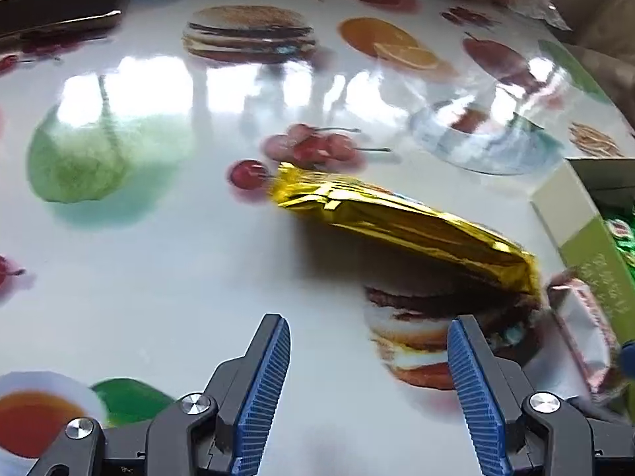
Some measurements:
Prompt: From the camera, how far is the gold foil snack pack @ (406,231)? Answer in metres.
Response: Maybe 0.168m.

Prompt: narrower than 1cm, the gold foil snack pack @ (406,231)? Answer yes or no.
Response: No

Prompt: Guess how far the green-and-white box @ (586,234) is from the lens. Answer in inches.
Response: I'd estimate 7.7in.

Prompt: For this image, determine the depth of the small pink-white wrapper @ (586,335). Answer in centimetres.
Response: Somewhere near 17.0cm.

